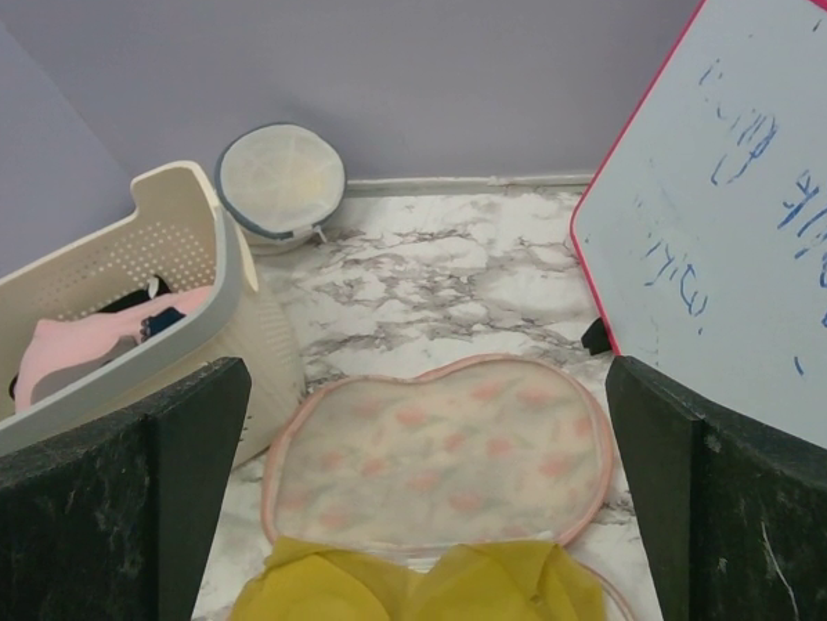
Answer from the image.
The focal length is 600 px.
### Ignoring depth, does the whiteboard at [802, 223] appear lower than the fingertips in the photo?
No

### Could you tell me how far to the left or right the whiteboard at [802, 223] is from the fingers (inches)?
Right by 9.0 in

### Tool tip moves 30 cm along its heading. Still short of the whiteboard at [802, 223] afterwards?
No

